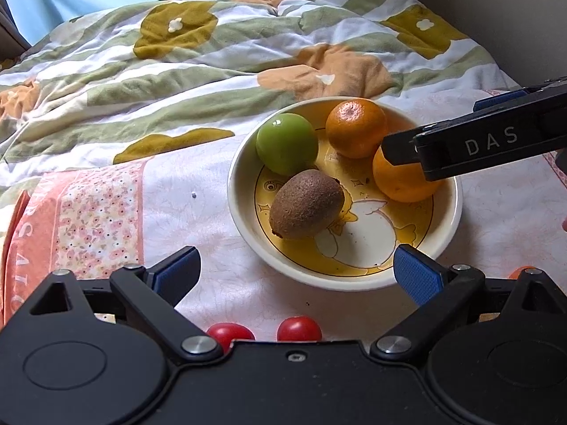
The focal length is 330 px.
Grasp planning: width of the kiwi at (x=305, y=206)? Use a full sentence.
The width of the kiwi at (x=305, y=206) is 6.1 centimetres.

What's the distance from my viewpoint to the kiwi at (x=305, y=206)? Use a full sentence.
From the lens, the kiwi at (x=305, y=206) is about 24.1 centimetres away.

